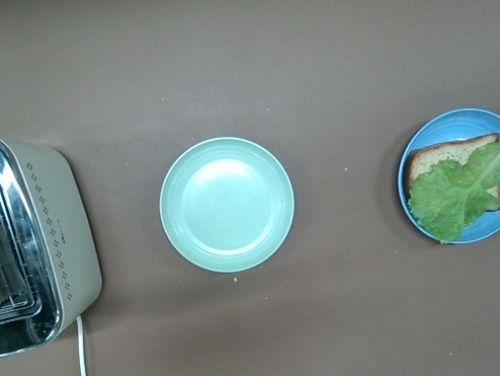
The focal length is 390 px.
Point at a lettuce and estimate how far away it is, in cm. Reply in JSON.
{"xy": [449, 199], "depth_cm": 56.3}
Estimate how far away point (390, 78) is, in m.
0.579
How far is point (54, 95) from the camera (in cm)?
57.4
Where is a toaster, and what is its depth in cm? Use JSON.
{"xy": [9, 192], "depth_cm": 41.7}
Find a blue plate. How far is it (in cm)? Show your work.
Pixel: (227, 195)
Edges: (227, 137), (227, 272)
Apparent size = 272 - 137 = 135 px
Physical size ~ 19.9 cm
Distance = focal length * physical size / apparent size = 390 * 19.9 / 135 = 57.5 cm
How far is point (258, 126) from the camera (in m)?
0.586
